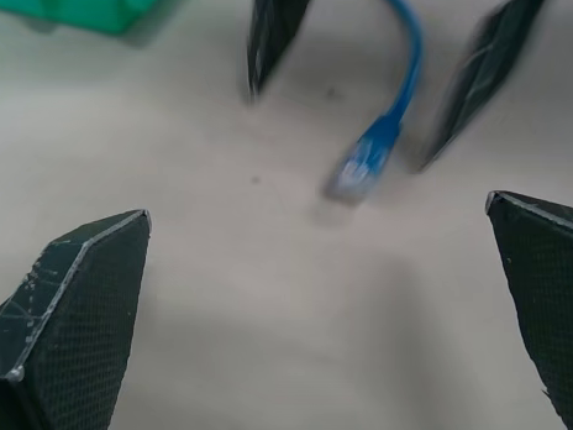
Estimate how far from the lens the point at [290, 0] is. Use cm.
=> 16.9 centimetres.
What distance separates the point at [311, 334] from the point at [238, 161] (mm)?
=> 63 millimetres.
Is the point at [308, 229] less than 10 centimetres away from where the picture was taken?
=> No.
